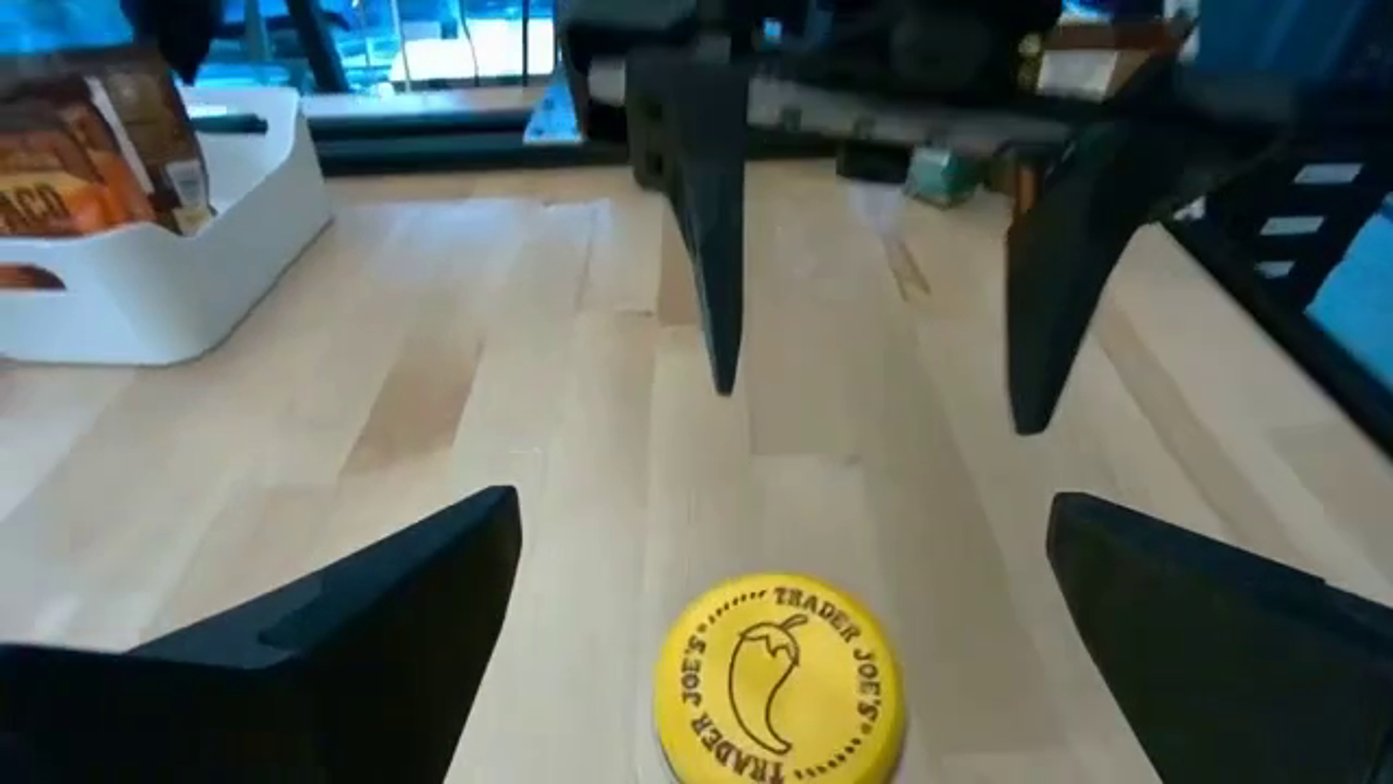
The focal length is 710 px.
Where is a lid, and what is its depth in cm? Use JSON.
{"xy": [775, 678], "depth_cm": 13.3}
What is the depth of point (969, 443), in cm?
32.2
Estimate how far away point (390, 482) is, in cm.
31.6
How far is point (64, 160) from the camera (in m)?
0.34
